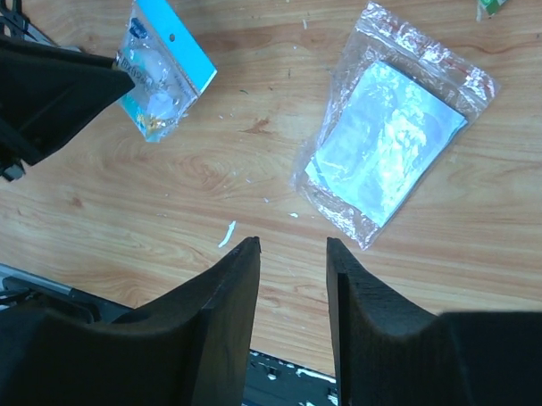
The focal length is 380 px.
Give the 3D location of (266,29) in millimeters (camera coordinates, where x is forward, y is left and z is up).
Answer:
(264, 3, 120)

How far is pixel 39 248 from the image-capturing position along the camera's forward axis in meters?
0.516

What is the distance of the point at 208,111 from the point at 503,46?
0.210 m

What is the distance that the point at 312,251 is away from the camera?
11.51 inches

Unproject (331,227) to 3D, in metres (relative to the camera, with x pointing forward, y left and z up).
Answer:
(0.278, -0.045, -0.018)

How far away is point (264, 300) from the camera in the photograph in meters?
0.333

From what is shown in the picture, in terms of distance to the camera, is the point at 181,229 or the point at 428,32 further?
the point at 181,229

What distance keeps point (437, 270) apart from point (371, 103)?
11.7 centimetres

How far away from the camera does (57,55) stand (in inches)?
9.95

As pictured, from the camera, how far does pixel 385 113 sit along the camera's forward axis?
0.752 feet

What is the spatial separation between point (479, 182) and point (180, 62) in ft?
0.646

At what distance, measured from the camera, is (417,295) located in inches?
10.07

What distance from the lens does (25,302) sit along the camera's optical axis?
52.5 centimetres

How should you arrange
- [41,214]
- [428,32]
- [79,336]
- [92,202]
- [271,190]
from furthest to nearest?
[41,214] → [92,202] → [271,190] → [428,32] → [79,336]

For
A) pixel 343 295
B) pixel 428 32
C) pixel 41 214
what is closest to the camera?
pixel 343 295

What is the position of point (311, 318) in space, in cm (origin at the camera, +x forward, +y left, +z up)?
(31.1, -3.3, -9.3)

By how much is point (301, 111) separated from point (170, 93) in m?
0.088

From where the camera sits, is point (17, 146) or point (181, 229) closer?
point (17, 146)

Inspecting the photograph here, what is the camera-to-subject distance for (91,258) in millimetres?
458

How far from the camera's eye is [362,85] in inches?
9.11

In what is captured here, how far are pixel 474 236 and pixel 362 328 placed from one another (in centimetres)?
19.5

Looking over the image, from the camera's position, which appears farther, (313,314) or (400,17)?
(313,314)

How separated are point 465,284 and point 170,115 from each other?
224 millimetres
